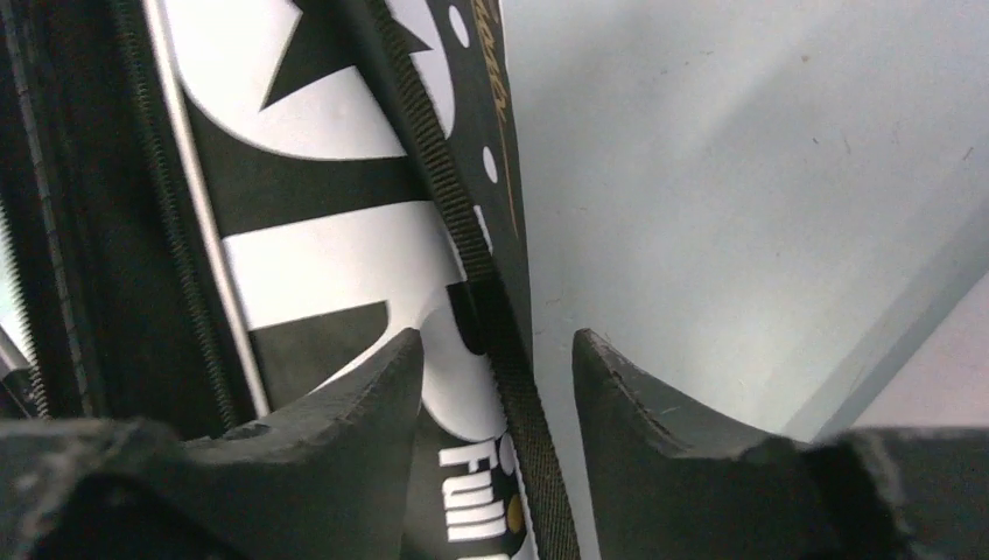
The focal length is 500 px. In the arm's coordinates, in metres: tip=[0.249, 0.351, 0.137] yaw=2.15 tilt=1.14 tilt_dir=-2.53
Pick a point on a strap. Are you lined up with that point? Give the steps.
Strap: at (386, 64)
Spot straight below the gripper: (497, 343)
Gap right in the picture ~ -0.031 m
Gap up in the picture ~ 0.081 m
Picture right, in the arm's axes = (cos(yaw), sin(yaw)) = (cos(2.15), sin(2.15)) = (-0.547, 0.837)
Picture up, in the arm's axes = (-sin(yaw), cos(yaw)) = (-0.837, -0.547)
Move = gap right * picture right + gap up * picture up = -0.031 * (-0.547, 0.837) + 0.081 * (-0.837, -0.547) = (-0.051, -0.070) m
New position = tip + move = (0.249, 0.351) + (-0.051, -0.070) = (0.198, 0.281) m
Distance to move = sqrt((-0.051)**2 + (-0.070)**2) = 0.087 m
Lined up (within 0.02 m)? 0.087 >= 0.02, so no
